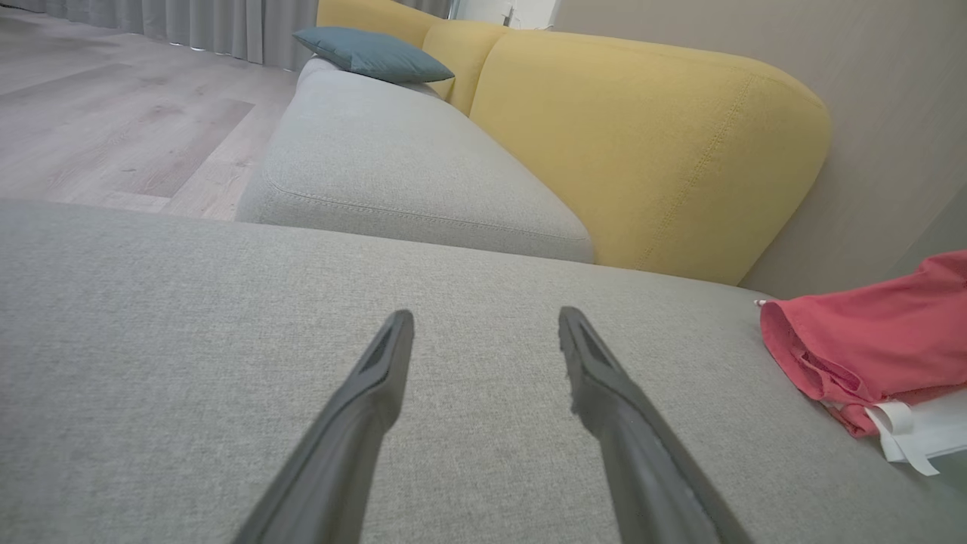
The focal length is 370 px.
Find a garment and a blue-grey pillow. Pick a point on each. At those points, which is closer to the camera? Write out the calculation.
Garment: pixel (867, 344), depth ≈ 31.6 cm
Blue-grey pillow: pixel (374, 55), depth ≈ 134.3 cm
Compare the depths: 31.6 < 134.3
Answer: garment
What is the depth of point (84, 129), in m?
1.099
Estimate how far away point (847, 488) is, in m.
0.232
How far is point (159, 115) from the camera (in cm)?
137.1
